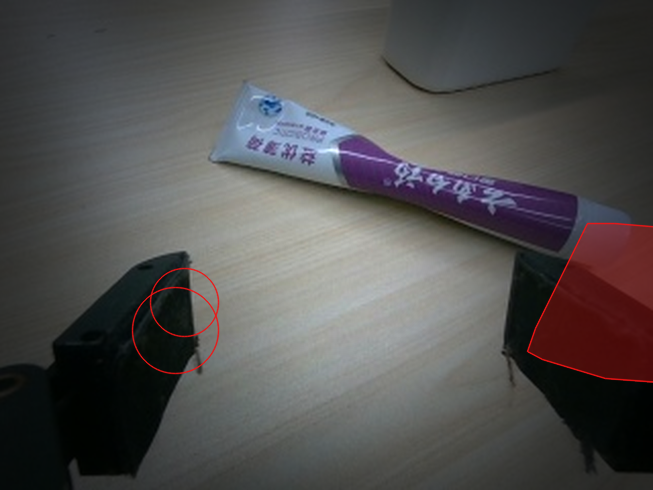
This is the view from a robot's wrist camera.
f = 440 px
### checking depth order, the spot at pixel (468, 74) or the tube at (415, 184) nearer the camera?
The tube at (415, 184)

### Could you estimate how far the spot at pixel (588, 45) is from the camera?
Approximately 0.409 metres

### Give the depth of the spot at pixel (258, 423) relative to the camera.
Approximately 0.142 metres

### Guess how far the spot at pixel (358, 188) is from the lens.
Approximately 0.210 metres

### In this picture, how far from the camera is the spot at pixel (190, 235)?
Approximately 0.194 metres

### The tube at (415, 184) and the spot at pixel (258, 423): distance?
Approximately 0.120 metres

